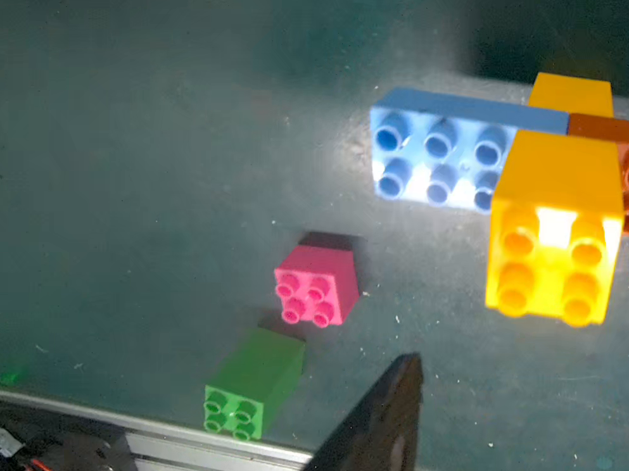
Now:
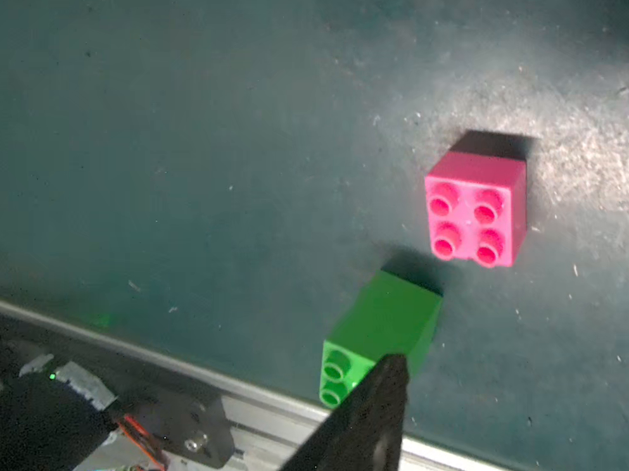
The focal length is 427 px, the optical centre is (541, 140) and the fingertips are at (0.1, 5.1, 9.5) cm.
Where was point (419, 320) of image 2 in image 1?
[286, 361]
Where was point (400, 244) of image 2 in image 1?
[270, 307]
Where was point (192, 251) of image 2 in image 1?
[94, 318]
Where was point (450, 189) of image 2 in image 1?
[293, 277]
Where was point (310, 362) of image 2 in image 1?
[198, 400]
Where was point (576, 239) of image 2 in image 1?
[394, 298]
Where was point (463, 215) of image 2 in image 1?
[303, 294]
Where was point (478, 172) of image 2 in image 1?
[315, 263]
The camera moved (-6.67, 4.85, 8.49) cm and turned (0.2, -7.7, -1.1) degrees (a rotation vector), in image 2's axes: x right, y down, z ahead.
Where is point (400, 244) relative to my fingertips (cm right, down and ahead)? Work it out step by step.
In image 1: (270, 307)
Lens distortion: small
Without the rotation = (270, 307) rotated by (-0.2, 7.7, 1.1) degrees = (341, 292)
Shift in x = 341 - 400 = -59 px
Pixels from centre = 341 - 541 = -200 px
Depth = (focal length · move right - pixels from centre · move ahead) / shift = (427 · (-6.67) - (-200) · 8.49) / (-59) = (-2848.09 - (-1698)) / (-59) = -1150.09 / (-59) = 19.5 cm
Right of the camera ≈ -6.4 cm
Down from the camera ≈ 4.5 cm
Offset = (right, down, depth) - fingertips = (-6.4, 4.5, 19.5) - (0.1, 5.1, 9.5) = (-6.5, -0.6, 10.0) cm
Would the fingertips close on that exact spot? no
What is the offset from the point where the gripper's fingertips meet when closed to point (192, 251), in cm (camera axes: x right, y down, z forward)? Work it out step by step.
In image 1: (94, 318)
Lens distortion: small, but non-square pixels can throw off triangulation
Depth by eye ≈ 22.5 cm
Right of the camera ≈ -18.4 cm
Down from the camera ≈ 5.5 cm
Offset = (right, down, depth) - fingertips = (-18.4, 5.5, 22.5) - (0.1, 5.1, 9.5) = (-18.5, 0.4, 13.0) cm
Would the fingertips close on that exact spot? no
